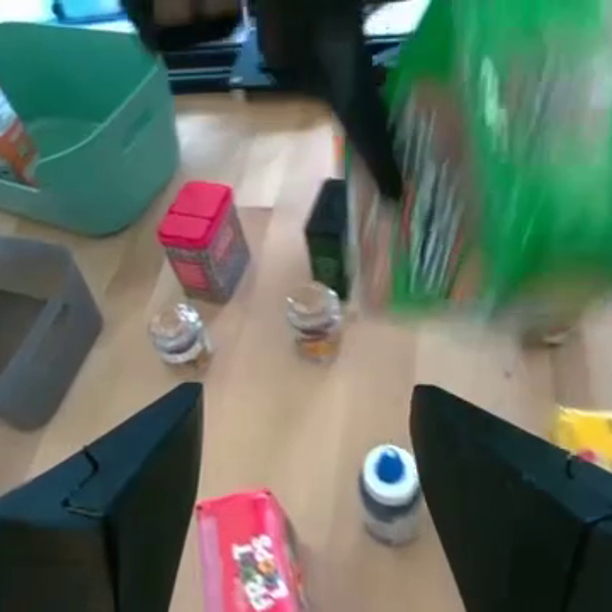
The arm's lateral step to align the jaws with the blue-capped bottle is 0.058 m right.
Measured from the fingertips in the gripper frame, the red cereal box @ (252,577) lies 0.012 m left, 0.132 m down and 0.085 m forward.
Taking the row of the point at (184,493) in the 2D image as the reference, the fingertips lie above it.
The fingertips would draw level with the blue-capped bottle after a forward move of 0.132 m.
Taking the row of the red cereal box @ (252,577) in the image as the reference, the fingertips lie above it.
